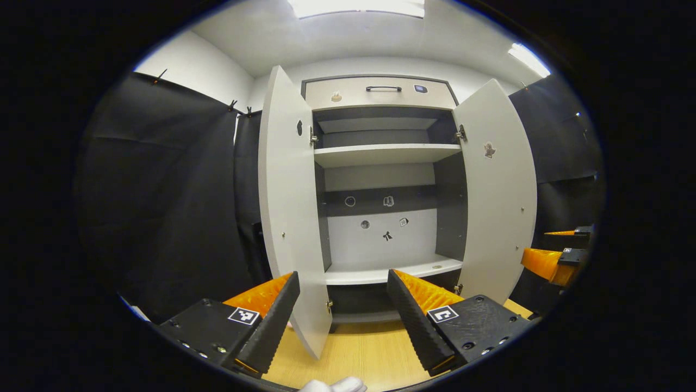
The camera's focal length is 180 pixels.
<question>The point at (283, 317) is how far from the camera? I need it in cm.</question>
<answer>8.4 centimetres</answer>
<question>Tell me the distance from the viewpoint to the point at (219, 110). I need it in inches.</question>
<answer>27.0 inches</answer>
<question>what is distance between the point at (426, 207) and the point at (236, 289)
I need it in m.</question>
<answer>1.077 metres</answer>
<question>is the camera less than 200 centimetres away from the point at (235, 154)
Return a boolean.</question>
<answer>true</answer>
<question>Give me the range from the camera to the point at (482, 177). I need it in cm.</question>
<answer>30.5 centimetres</answer>
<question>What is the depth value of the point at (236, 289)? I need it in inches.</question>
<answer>27.9 inches</answer>
